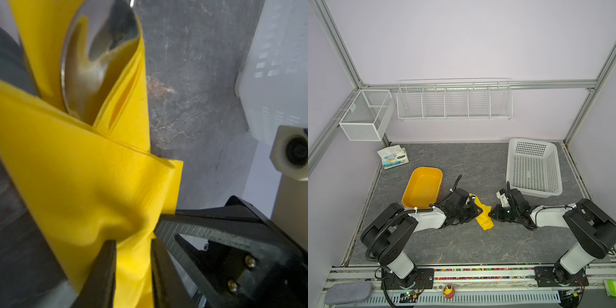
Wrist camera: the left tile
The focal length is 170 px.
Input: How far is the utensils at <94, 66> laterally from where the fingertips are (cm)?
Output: left by 1.3
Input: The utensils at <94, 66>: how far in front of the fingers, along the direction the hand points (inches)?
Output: 0.6
